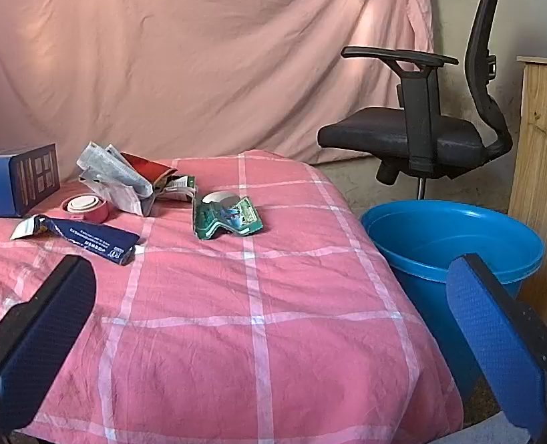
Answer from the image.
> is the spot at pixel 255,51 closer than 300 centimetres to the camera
yep
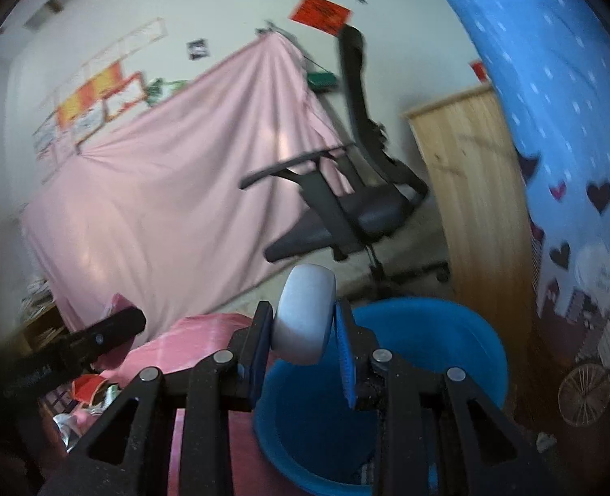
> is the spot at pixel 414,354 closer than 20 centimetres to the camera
nope
